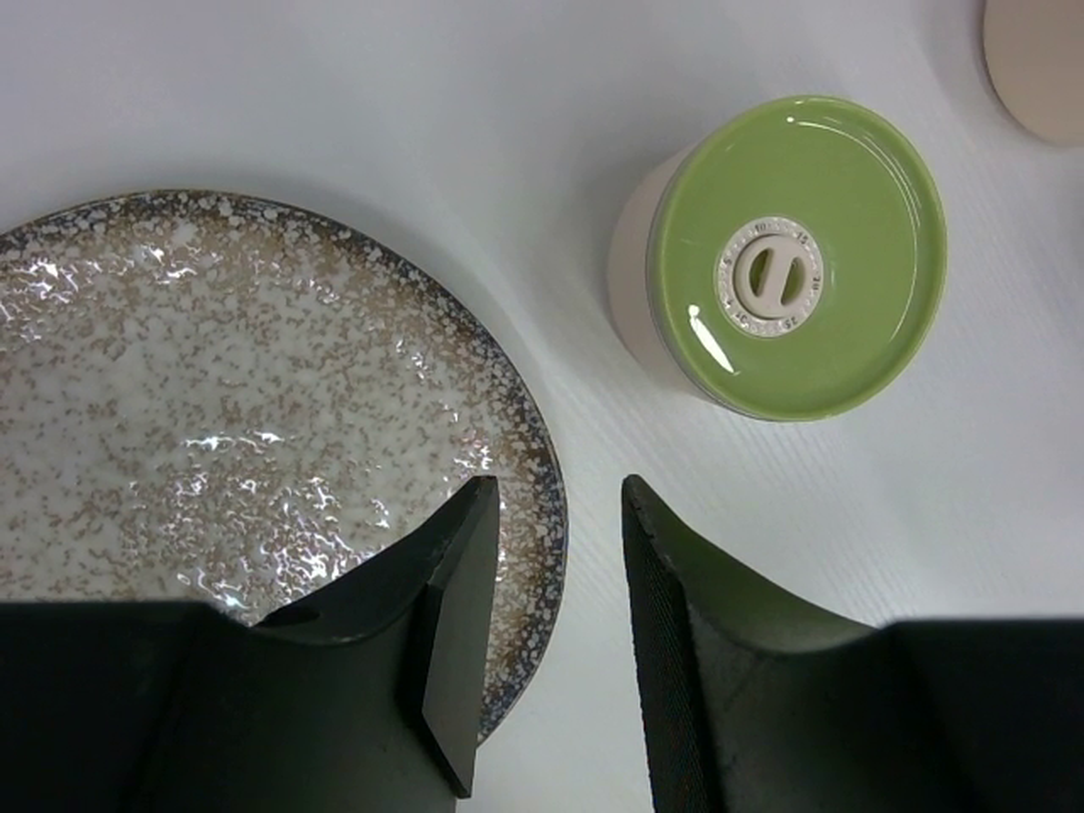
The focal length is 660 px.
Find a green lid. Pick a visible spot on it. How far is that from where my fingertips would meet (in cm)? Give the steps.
Where the fingertips would meet: at (554, 493), depth ≈ 14.9 cm
Green lid: at (796, 261), depth ≈ 24.0 cm
Ahead = object depth − fingertip depth = 24.0 − 14.9 = 9.1 cm
Right of the fingertips ≈ 8.9 cm
Down from the fingertips ≈ -7.2 cm
Total distance = √(ahead² + right² + down²) = √(9.1² + 8.9² + (-7.2)²) = 14.6 cm
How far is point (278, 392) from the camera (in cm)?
26.5
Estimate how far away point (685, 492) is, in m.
0.32
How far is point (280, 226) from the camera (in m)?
0.25
